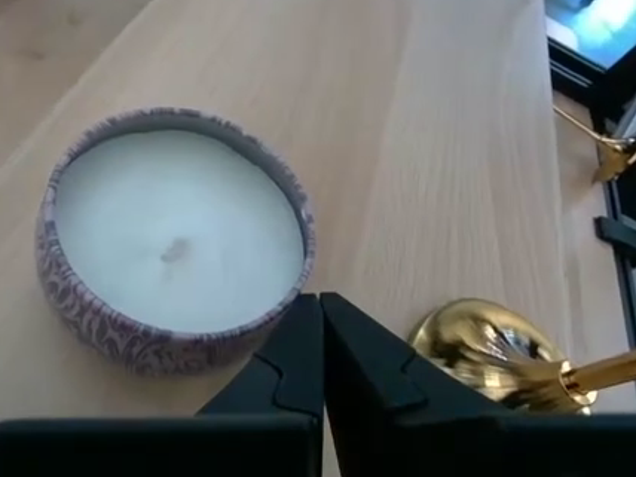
Operator: Estimate the width of the white candle: is it above 9 centimetres?
Robot: no
Operator: To put the white candle at the patterned cup, which way in the frame must it move? Answer with up or down.
Robot: down
